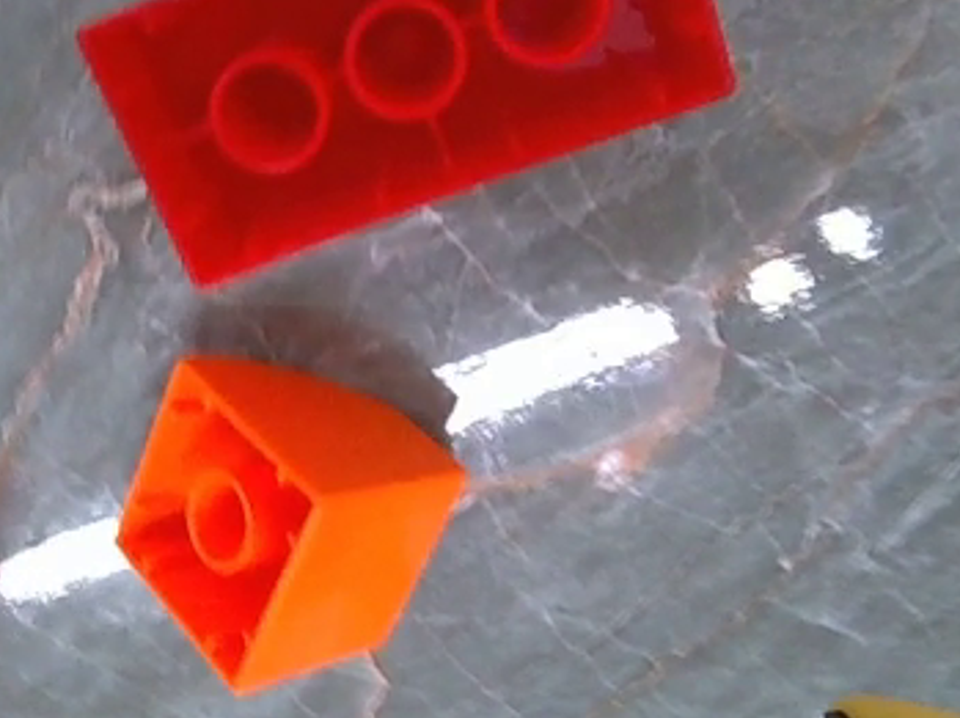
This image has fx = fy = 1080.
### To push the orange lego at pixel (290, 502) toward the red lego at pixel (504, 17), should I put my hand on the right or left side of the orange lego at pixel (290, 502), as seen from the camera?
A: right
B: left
B: left

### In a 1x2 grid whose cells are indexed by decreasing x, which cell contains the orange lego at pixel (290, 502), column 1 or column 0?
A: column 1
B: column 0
A: column 1

